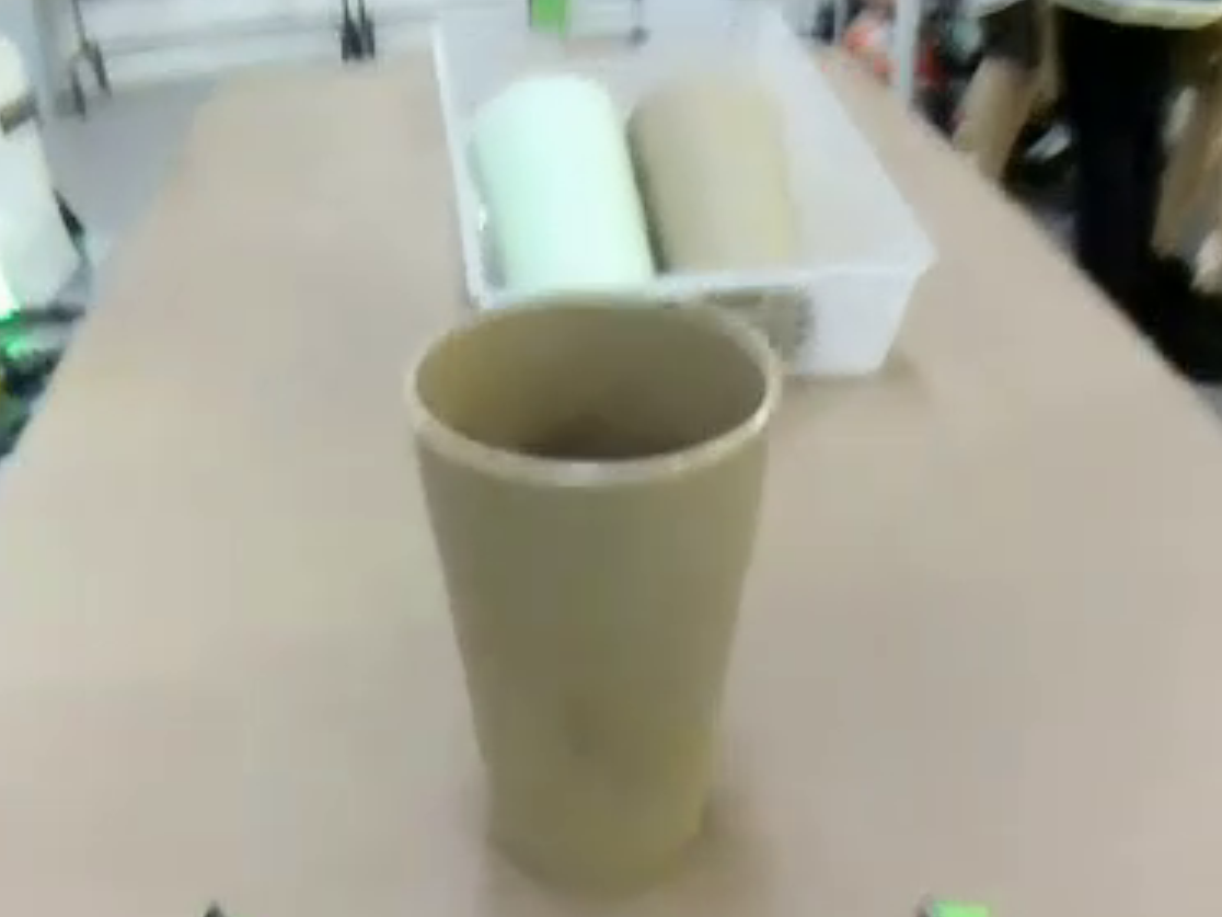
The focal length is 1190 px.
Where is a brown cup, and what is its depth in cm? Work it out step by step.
Pixel: (583, 428)
Edges: (596, 300), (596, 885)
Apparent span = 885 - 300 = 585 px
Real span ≈ 16.6 cm
Distance from the camera = focal length · real span / apparent span = 1190 · 16.6 / 585 = 33.8 cm
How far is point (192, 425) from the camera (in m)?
0.55
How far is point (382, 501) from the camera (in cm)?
49.8
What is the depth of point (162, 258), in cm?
71.0
